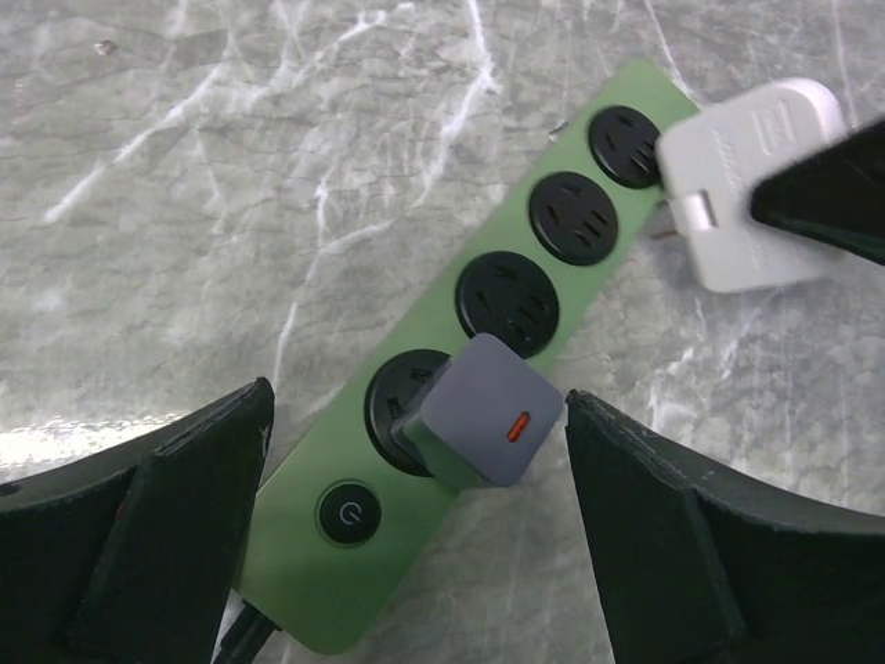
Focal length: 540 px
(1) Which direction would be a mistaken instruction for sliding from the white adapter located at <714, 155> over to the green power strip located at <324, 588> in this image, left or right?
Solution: right
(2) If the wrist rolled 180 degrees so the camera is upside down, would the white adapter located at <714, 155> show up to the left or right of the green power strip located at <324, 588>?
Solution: left
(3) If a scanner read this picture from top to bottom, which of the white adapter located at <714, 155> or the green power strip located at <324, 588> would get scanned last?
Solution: the green power strip
